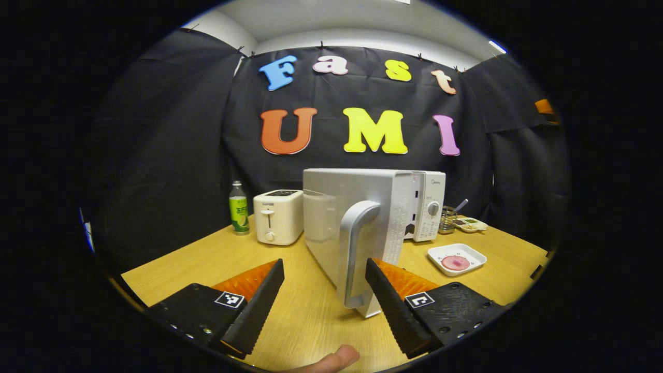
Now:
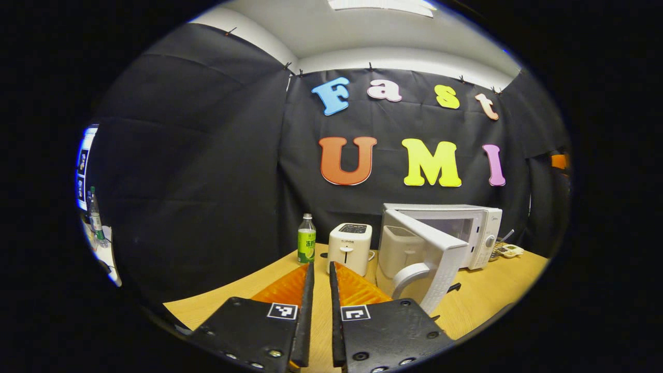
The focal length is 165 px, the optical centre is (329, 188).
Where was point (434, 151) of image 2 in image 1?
[377, 119]
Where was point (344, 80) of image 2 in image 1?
[292, 57]
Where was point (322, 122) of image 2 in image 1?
[265, 97]
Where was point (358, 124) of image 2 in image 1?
[300, 96]
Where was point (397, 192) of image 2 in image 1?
[336, 159]
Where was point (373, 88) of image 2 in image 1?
[319, 63]
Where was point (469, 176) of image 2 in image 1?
[416, 144]
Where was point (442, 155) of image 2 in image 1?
[386, 123]
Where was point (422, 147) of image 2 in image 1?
[364, 116]
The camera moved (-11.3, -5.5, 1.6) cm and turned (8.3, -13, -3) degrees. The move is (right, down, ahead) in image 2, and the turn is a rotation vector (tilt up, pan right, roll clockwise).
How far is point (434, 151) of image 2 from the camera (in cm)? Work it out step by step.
Same point in image 1: (377, 119)
Lens distortion: too large to triangulate
Depth by eye ≈ 73.0 cm
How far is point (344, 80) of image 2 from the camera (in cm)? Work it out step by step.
Same point in image 1: (292, 57)
Lens distortion: too large to triangulate
Depth by eye ≈ 89.7 cm
